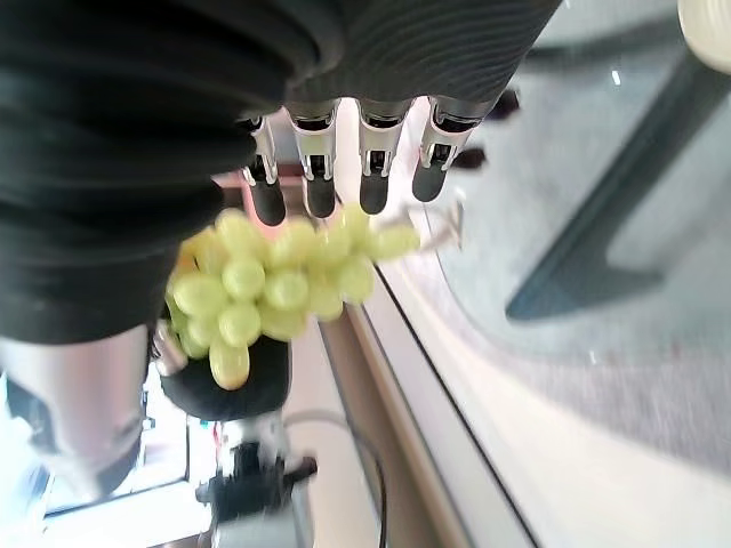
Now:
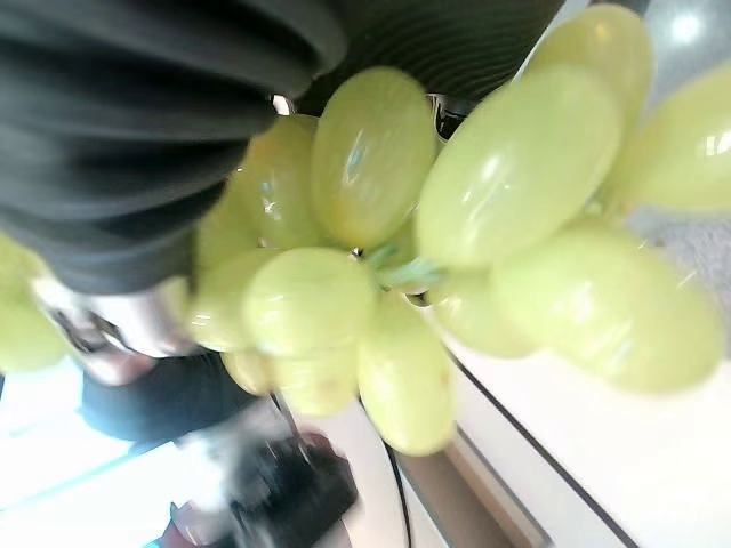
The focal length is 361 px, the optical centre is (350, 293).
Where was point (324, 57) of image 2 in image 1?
on the gripper
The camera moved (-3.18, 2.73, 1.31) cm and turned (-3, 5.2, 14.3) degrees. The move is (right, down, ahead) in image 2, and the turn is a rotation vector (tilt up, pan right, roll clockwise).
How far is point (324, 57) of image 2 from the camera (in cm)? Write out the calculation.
In image 1: it moves with the camera, so can't triangulate
Estimated depth ≈ 6.4 cm
